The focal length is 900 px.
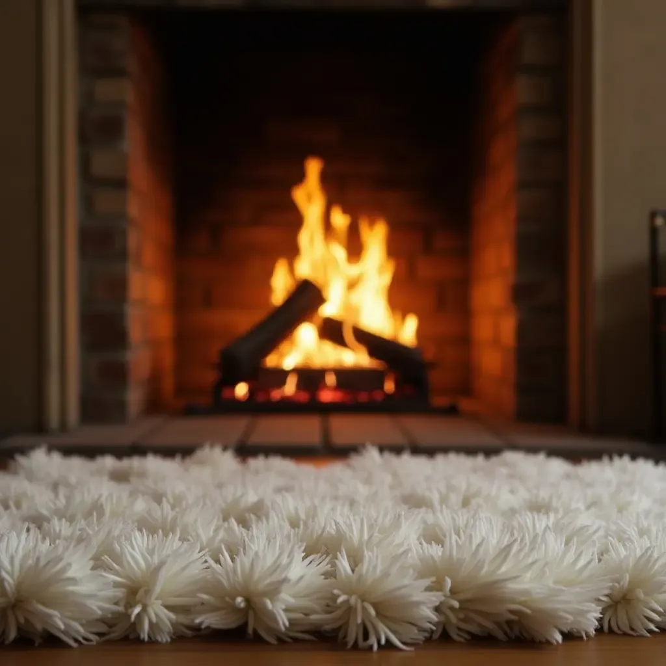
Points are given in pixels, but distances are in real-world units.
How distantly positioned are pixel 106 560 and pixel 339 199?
2.74 m

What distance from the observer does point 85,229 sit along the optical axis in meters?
2.81

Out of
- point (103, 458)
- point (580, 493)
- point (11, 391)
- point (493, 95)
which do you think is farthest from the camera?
point (493, 95)

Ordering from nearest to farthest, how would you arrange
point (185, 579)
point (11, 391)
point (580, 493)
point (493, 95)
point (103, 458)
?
1. point (185, 579)
2. point (580, 493)
3. point (103, 458)
4. point (11, 391)
5. point (493, 95)

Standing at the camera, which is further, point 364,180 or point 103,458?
point 364,180

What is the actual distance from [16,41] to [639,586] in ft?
7.88

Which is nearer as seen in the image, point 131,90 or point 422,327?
point 131,90

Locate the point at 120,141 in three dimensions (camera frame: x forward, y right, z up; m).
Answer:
(2.82, -0.66, 0.60)

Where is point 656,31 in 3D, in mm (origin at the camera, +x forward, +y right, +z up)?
(2705, 971, 905)

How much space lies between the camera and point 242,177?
3.62 m

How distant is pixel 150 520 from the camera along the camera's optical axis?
1249 millimetres

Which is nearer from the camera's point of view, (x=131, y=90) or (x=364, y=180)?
(x=131, y=90)

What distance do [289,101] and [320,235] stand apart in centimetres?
58

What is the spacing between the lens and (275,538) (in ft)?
3.51

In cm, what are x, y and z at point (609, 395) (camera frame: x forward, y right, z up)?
(269, 82, -19)

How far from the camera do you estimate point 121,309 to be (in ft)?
9.25

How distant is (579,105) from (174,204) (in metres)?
1.64

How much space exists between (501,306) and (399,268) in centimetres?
65

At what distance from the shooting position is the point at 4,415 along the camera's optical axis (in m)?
2.67

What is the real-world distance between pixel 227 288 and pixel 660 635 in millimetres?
2812

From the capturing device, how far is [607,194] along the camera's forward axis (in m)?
2.71

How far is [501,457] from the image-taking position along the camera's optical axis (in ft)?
6.52

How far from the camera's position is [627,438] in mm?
2609
